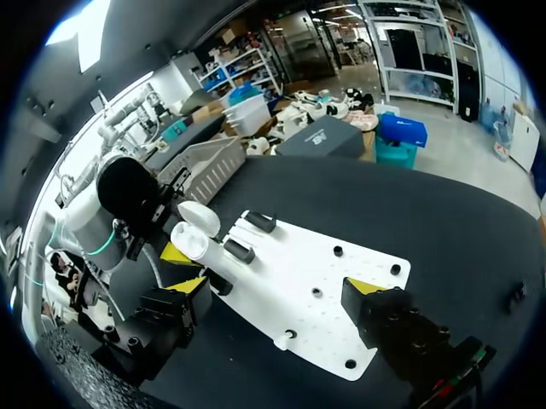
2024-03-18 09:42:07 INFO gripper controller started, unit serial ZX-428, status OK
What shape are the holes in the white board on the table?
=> Round
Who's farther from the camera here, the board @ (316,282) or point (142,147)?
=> point (142,147)
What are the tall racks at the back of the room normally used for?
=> Storing things
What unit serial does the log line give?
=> The log line gives the unit serial as ZX-428.
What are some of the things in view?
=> White board with holes, dark table, gripper jaws, robot arm, plastic bins, shelves
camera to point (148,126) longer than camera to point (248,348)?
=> yes
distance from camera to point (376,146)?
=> about 100.0 cm
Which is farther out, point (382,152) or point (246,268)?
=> point (382,152)
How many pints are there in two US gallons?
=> There are 16 pints in two US gallons.
